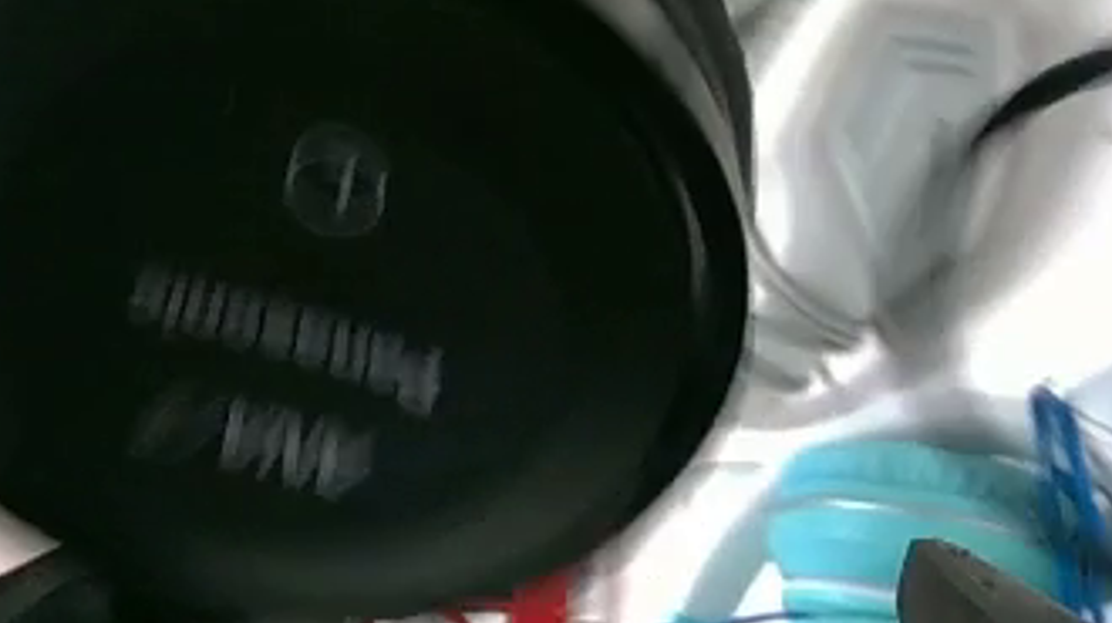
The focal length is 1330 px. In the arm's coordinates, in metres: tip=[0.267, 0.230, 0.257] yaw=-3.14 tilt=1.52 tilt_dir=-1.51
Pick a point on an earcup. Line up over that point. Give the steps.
Earcup: at (288, 180)
Where the gripper would land: (516, 574)
Offset right in the image ≈ 0.037 m, after correcting for the viewing angle (in raw pixels, the point is left of the landing spot)
Offset up in the image ≈ 0.001 m
Image right, in the arm's axes = (cos(yaw), sin(yaw)) = (cos(-3.14), sin(-3.14)) = (-1.000, -0.002)
Image up, in the arm's axes = (-sin(yaw), cos(yaw)) = (0.002, -1.000)
Move = offset right × image right + offset up × image up = 0.037 × (-1.000, -0.002) + 0.001 × (0.002, -1.000) = (-0.037, -0.001) m
New position = tip + move = (0.267, 0.230) + (-0.037, -0.001) = (0.230, 0.229) m
Distance to move = √((-0.037)² + (-0.001)²) = 0.037 m
Lined up to begin with (within 0.02 m)? 0.037 ≥ 0.02, so no
